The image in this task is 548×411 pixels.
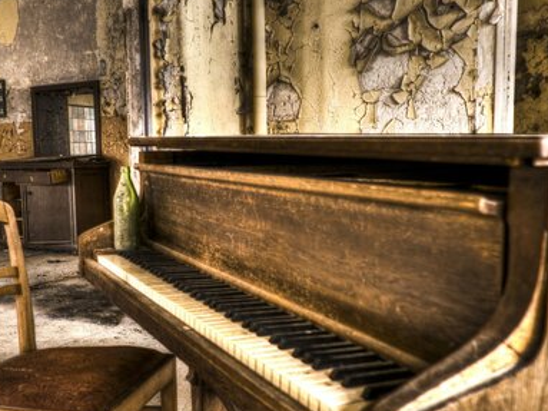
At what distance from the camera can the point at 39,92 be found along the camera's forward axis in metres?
7.76

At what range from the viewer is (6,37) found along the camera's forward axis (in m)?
7.86

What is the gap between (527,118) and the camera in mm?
7601

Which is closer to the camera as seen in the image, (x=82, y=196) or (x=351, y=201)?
(x=351, y=201)

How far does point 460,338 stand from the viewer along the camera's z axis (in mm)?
1027

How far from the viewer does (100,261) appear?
7.32 feet

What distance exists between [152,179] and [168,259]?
409mm

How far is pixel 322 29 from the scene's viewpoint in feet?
18.3

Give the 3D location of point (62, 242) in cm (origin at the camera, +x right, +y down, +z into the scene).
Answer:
(-251, 44, 701)

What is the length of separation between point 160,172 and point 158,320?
823 mm

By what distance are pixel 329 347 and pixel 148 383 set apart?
0.79 metres

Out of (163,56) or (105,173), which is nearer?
(163,56)

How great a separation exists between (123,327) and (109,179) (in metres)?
3.56

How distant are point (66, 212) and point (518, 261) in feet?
21.8

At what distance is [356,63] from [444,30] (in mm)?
777

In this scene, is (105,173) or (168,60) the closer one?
(168,60)

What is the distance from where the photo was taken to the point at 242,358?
1.21 m

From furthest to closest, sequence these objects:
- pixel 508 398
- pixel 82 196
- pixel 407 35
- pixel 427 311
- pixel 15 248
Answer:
pixel 82 196
pixel 407 35
pixel 15 248
pixel 427 311
pixel 508 398

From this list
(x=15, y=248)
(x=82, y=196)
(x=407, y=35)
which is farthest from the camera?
(x=82, y=196)

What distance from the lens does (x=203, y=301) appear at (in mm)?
1593

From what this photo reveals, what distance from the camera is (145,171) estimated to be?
241 centimetres

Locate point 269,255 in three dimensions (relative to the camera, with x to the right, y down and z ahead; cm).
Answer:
(-1, 13, 159)

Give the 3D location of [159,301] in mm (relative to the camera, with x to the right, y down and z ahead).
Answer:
(-319, 267, 1664)
